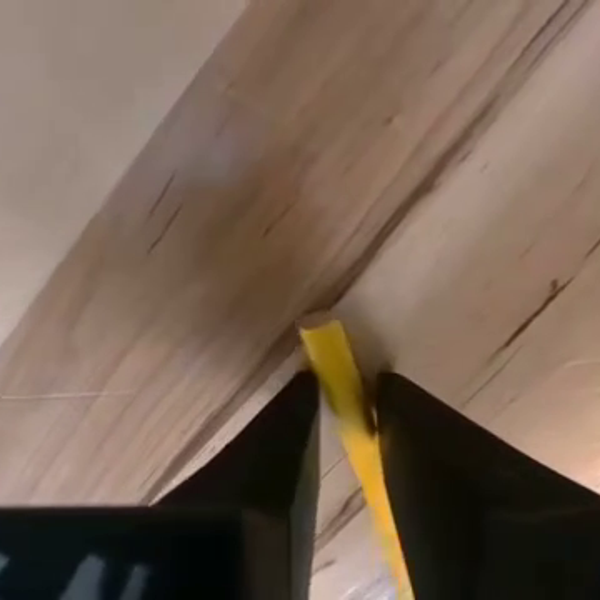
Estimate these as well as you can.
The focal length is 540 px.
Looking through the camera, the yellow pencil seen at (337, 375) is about 10 cm away.
